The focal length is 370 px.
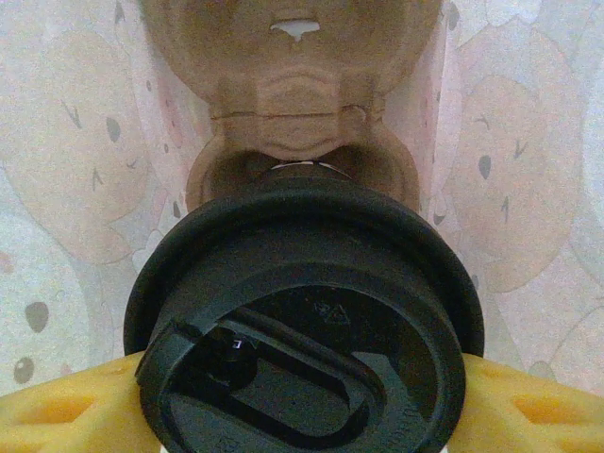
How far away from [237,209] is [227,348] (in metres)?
0.028

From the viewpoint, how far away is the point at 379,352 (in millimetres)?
75

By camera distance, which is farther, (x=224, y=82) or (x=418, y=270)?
(x=224, y=82)

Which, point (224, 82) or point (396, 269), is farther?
point (224, 82)

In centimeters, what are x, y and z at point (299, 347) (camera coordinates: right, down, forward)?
(0.0, 2.3, 7.3)

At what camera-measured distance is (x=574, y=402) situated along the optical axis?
0.222 feet

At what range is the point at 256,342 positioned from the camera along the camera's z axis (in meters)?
0.074

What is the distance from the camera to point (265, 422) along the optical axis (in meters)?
0.080

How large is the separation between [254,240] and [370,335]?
0.030 meters

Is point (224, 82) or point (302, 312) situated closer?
point (302, 312)

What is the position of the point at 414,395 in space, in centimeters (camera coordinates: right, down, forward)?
(2.4, 3.5, 7.8)

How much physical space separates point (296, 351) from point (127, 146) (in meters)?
0.125

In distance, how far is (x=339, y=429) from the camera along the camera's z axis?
0.269 feet

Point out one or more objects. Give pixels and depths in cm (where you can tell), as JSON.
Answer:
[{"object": "black-capped coffee cup", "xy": [302, 311], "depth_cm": 7.2}, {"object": "brown pulp tray", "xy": [302, 104]}]

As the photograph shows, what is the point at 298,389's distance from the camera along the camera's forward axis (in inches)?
3.06

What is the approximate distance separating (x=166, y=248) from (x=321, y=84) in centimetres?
11.7

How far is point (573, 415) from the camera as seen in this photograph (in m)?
0.067

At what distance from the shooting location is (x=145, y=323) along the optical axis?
0.289ft
